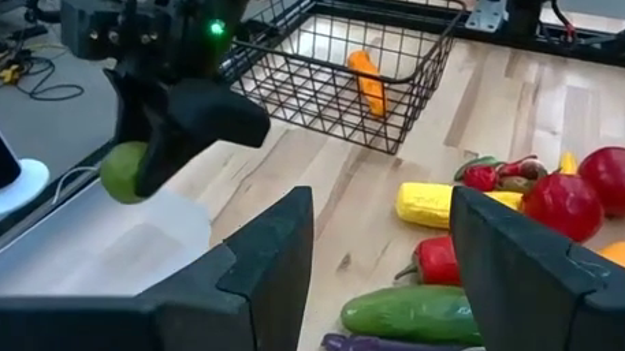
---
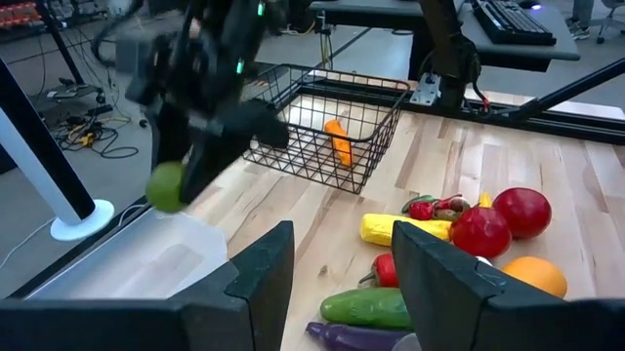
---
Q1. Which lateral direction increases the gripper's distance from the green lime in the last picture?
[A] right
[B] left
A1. A

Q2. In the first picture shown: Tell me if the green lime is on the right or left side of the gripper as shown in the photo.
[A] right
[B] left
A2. B

